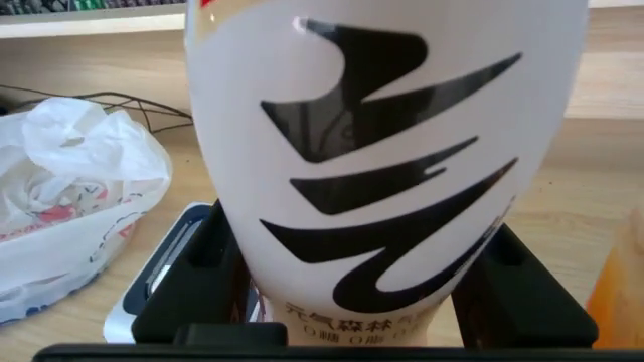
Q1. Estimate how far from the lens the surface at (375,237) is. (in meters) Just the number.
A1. 0.063

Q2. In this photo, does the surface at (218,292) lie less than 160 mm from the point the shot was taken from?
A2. Yes

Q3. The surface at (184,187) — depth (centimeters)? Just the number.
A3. 41.2

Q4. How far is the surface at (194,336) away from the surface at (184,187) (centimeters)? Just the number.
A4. 37.9

